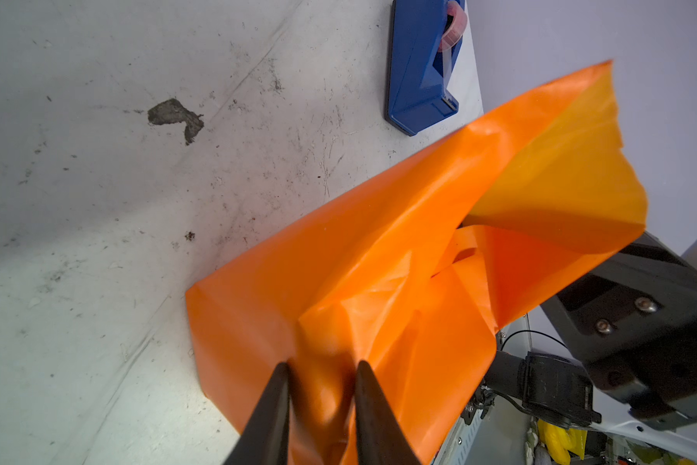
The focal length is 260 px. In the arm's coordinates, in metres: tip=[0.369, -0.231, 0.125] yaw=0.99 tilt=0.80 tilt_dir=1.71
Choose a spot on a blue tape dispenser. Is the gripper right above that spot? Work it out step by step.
Blue tape dispenser: pixel (421, 68)
Going straight down, the gripper lands at: (320, 381)
Gap right in the image ≈ 0.203 m
Gap up in the image ≈ 0.222 m
Image right, in the arm's axes = (cos(yaw), sin(yaw)) = (cos(0.99), sin(0.99)) = (0.549, 0.836)
Image up, in the arm's axes = (-sin(yaw), cos(yaw)) = (-0.836, 0.549)
Move = gap right * image right + gap up * image up = 0.203 * (0.549, 0.836) + 0.222 * (-0.836, 0.549) = (-0.074, 0.292) m
Goal = tip + move = (0.369, -0.231) + (-0.074, 0.292) = (0.295, 0.061) m
Length of the move = sqrt((-0.074)^2 + 0.292^2) = 0.301 m
Lined up (within 0.02 m)? 0.301 >= 0.02, so no
